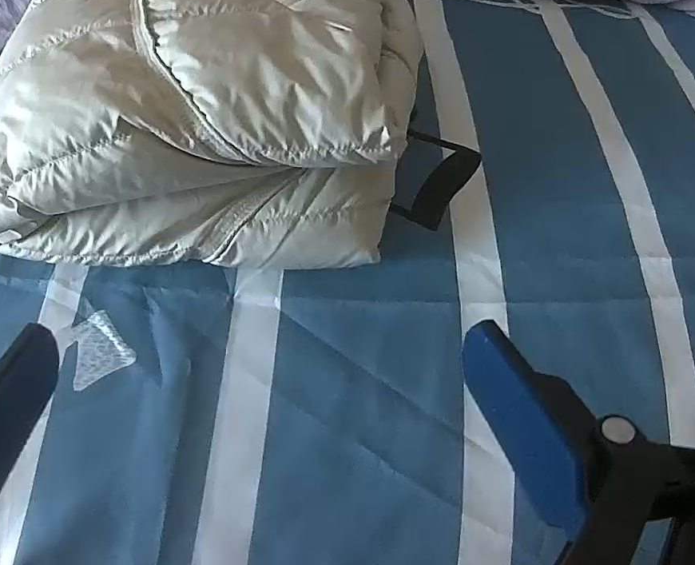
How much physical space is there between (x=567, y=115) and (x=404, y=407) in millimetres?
249

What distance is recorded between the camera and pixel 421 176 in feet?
1.040

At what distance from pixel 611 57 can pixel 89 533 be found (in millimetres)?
521

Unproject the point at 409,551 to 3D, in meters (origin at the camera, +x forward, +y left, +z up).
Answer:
(0.208, -0.034, -0.128)

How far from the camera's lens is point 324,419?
9.58 inches

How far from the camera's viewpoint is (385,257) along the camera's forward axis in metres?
0.288

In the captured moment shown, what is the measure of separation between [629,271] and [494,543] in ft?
0.580

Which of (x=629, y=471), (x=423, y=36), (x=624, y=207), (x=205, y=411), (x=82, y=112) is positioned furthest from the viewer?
(x=423, y=36)

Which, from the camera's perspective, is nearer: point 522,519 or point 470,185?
point 522,519

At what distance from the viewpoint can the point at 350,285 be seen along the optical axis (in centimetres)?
28.0

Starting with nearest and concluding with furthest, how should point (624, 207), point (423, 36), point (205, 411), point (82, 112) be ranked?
point (82, 112) → point (205, 411) → point (624, 207) → point (423, 36)

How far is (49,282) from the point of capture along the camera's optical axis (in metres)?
0.291

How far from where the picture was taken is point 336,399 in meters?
0.248

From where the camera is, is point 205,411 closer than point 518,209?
Yes

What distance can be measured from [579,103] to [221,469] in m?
0.354

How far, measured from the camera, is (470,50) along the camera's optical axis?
377mm

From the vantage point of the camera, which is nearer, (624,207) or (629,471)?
(629,471)

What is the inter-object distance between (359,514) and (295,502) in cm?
3.1

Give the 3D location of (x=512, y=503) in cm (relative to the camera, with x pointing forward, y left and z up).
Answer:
(21.6, -8.4, -11.0)

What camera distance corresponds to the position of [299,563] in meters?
0.207

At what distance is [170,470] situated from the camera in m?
0.230

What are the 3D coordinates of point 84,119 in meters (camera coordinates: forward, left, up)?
(0.205, 0.127, 0.077)

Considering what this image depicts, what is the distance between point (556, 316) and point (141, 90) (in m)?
0.254
